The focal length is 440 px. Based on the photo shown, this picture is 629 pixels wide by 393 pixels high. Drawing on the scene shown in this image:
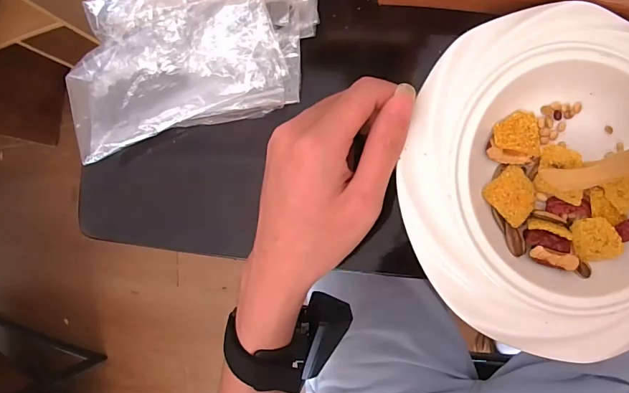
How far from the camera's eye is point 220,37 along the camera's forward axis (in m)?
0.28

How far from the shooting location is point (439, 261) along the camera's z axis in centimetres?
23.4

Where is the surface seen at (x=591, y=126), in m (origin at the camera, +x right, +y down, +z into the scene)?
(0.175, -0.050, 0.244)

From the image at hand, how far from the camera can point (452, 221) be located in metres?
0.23

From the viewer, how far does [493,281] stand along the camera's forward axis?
0.740 feet

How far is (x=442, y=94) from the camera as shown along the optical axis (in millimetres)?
237

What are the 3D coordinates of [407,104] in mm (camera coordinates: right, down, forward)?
(48, -49, 231)

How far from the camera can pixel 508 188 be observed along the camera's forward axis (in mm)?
246

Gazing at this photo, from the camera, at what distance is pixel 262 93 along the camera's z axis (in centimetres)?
30.1

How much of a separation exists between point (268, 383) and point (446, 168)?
18.2 centimetres

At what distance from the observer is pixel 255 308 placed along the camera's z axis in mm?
267

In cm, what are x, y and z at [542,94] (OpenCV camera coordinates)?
(14.0, -6.8, 24.9)

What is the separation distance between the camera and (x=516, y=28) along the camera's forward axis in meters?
0.23

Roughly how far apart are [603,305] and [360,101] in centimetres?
18.1

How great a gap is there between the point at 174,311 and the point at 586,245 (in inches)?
42.62
